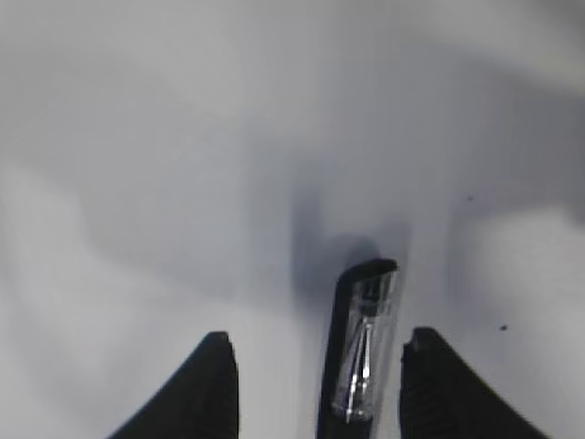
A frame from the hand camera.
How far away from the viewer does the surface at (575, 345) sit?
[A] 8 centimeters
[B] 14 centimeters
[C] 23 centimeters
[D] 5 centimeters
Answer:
[B]
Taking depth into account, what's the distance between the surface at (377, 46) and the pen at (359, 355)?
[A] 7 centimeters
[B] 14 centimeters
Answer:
[A]
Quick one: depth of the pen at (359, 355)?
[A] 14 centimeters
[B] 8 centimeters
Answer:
[A]
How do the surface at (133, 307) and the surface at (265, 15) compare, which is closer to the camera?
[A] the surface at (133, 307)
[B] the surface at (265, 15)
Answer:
[B]
